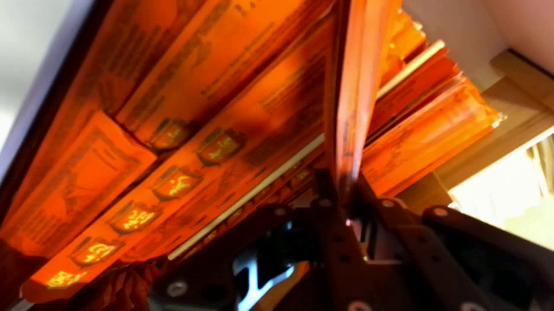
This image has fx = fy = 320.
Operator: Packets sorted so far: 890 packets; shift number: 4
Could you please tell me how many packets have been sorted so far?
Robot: So far, 890 packets have been sorted.
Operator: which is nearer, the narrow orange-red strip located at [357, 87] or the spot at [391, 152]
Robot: the narrow orange-red strip located at [357, 87]
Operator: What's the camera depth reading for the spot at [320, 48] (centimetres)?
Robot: 11.8 cm
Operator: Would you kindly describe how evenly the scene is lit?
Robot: The lighting is uneven, with a very bright patch on the right and deep shadows elsewhere.
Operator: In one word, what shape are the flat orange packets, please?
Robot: Rectangular
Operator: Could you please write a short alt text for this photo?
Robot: A dark gripper holds an orange packet in front of rows of similar orange packets.
